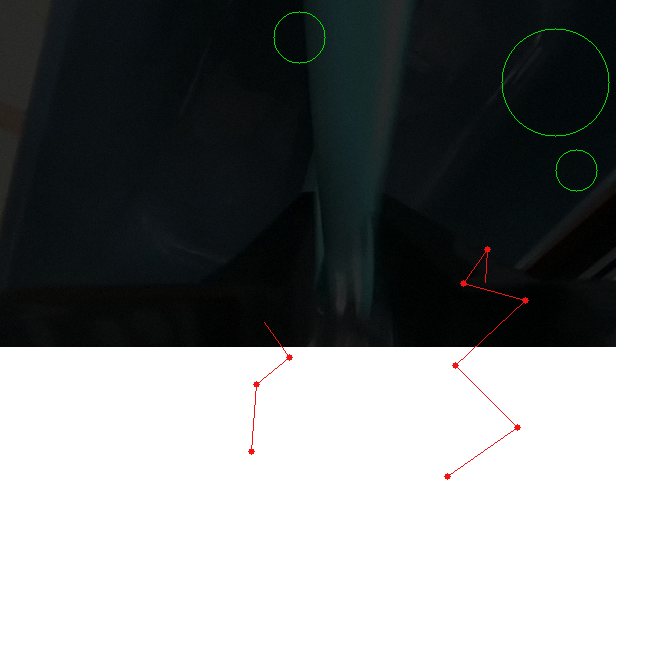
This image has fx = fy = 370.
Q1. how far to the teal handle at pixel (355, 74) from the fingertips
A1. 0.050m

